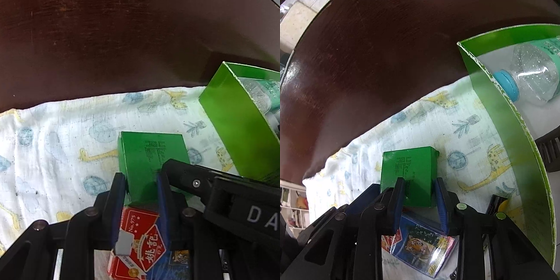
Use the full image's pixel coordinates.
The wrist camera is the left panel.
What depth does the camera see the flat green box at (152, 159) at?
134 mm

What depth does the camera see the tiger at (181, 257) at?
109 mm

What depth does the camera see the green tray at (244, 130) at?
163 mm

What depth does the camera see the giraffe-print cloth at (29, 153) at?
137 mm

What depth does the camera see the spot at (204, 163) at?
177 mm

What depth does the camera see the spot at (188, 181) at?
97 mm

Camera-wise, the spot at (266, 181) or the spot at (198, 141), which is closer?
The spot at (266, 181)

